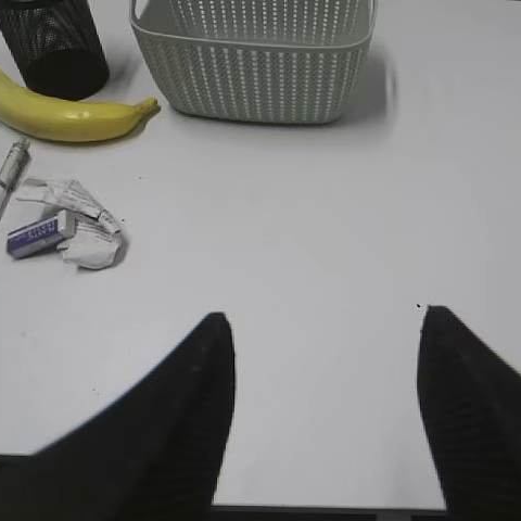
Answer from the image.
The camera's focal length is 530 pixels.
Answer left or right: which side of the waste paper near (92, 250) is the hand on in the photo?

right

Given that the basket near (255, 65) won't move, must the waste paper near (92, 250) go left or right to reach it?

right

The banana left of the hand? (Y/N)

Y

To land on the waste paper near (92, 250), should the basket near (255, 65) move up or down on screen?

down

